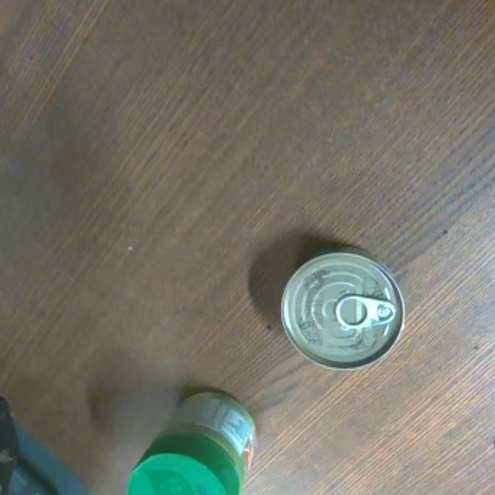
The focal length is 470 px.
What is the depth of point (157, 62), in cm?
32.0
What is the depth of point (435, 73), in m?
0.286
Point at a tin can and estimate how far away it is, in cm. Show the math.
Location: (342, 310)
Opposite edges: (315, 256), (369, 364)
Span in pixels = sqrt((369 - 315)^2 + (364 - 256)^2) = 121 px
Physical span ≈ 7.6 cm
Distance = focal length * physical span / span in pixels = 470 * 7.6 / 121 = 29.5 cm
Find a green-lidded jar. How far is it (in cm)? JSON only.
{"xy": [188, 474], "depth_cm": 27.3}
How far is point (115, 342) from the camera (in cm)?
36.3
